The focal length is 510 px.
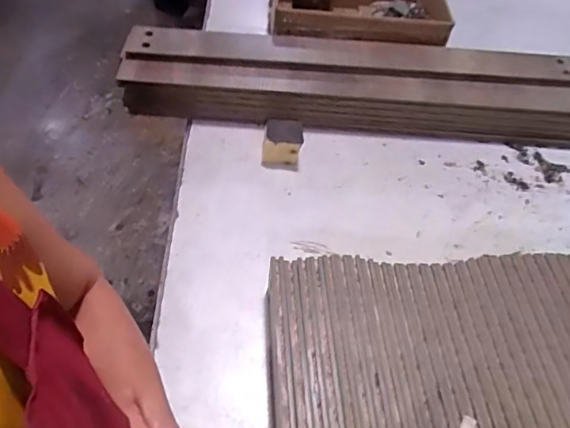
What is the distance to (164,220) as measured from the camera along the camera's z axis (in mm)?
1761

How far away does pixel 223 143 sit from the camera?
31.67 inches

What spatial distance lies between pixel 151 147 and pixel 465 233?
4.973 ft

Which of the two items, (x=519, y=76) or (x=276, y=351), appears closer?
(x=276, y=351)

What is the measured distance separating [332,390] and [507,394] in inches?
7.22

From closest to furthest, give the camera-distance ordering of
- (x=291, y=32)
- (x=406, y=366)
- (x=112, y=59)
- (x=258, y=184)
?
1. (x=406, y=366)
2. (x=258, y=184)
3. (x=291, y=32)
4. (x=112, y=59)

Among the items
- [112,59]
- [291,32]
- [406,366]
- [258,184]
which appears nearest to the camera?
[406,366]

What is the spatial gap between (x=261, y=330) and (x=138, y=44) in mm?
514

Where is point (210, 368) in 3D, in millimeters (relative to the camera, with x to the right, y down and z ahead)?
(-86, 176, 581)

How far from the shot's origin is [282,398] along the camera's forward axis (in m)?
0.506

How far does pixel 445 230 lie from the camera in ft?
2.429

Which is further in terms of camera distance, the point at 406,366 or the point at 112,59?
the point at 112,59

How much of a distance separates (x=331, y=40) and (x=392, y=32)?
106mm

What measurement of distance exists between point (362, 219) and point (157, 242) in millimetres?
1121

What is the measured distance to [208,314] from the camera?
636mm

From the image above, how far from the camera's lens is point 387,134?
862 millimetres

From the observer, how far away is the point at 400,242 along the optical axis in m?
0.725

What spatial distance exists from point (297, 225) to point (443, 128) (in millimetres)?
323

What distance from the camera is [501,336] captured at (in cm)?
56.3

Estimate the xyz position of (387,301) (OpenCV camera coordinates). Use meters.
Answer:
(0.118, 0.101, 0.584)

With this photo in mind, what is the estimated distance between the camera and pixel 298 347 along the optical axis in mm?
535

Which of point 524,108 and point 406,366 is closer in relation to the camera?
point 406,366

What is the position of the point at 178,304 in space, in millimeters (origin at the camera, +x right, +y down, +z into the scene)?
(-135, 115, 641)
